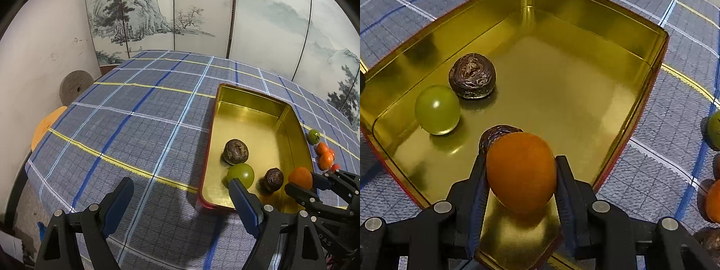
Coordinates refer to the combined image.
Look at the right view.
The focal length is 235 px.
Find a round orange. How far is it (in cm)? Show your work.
Pixel: (522, 171)
Edge pixels: (486, 173), (556, 173)
Size in pixels = 556 - 486 = 70 px
Actual size: about 3.1 cm
Depth = focal length * actual size / size in pixels = 235 * 3.1 / 70 = 10.4 cm
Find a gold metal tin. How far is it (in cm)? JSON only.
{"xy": [637, 41], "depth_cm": 21.7}
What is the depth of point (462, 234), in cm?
6.6
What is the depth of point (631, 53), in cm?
23.2
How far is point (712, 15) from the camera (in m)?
0.32
